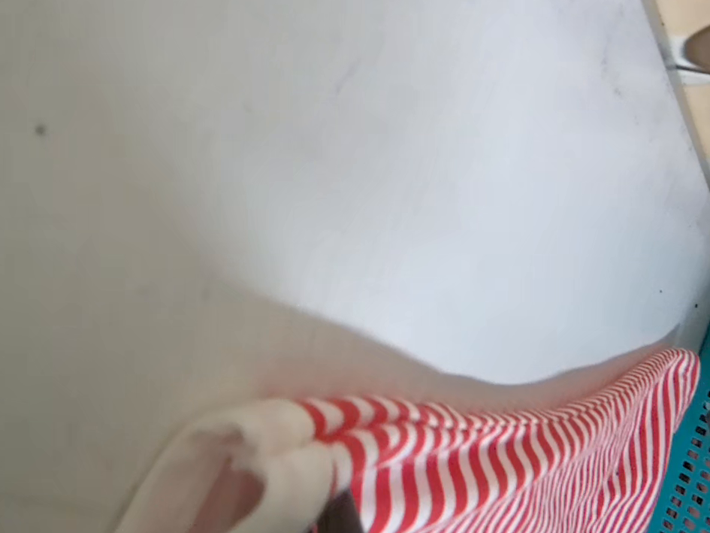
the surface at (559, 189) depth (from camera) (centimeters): 16
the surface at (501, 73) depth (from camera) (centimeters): 12
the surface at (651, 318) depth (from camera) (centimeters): 32
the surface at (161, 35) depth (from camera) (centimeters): 6
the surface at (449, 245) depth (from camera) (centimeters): 12
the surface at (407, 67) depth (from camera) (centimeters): 9
